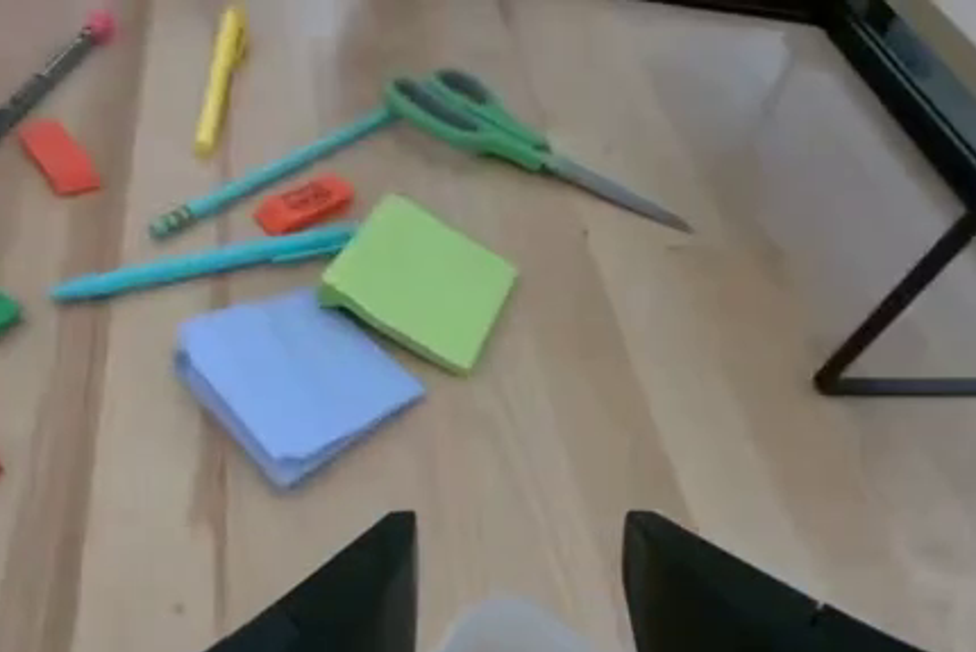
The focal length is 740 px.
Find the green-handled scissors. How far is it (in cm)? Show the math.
Pixel: (448, 103)
Opposite edges: (398, 79), (687, 223)
Size in pixels = sqrt((687 - 398)^2 + (223 - 79)^2) = 323 px
Real size ≈ 18.7 cm
Distance = focal length * real size / size in pixels = 740 * 18.7 / 323 = 42.8 cm
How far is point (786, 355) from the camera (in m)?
0.38
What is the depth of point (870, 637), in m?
0.07
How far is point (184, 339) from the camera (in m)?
0.28
